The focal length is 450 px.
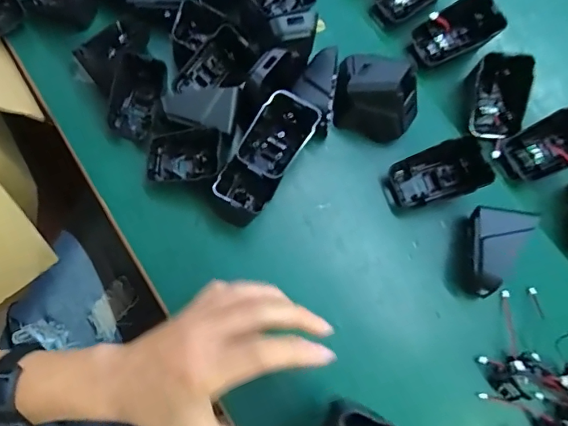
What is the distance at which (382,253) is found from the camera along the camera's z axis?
0.40 m

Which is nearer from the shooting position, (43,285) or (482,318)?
(482,318)

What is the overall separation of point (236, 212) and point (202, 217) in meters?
0.03

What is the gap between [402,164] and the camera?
406 mm

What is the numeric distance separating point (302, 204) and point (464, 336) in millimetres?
164

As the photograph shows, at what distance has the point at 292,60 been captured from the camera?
395 mm

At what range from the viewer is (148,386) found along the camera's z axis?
0.936 feet

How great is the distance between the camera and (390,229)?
0.41m

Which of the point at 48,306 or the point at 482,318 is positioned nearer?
the point at 482,318

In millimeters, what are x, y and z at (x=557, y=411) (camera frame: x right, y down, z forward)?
(197, 147, 380)

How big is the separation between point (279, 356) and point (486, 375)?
19.0 cm

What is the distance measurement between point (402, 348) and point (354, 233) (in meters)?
0.10

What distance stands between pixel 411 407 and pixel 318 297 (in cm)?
10.7

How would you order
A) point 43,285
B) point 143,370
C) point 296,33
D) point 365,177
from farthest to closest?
point 43,285 > point 365,177 > point 296,33 > point 143,370

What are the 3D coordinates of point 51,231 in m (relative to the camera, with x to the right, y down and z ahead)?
(-0.281, 0.022, 0.506)

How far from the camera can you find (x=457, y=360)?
38.7cm

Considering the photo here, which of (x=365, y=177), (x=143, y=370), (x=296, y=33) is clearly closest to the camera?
(x=143, y=370)

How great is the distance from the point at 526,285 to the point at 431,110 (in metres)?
0.17

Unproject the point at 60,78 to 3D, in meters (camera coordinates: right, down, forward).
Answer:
(-0.217, -0.131, 0.408)

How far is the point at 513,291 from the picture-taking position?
15.82 inches

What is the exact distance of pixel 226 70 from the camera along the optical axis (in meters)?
0.39

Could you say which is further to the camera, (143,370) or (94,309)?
(94,309)

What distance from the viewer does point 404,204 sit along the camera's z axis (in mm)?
407
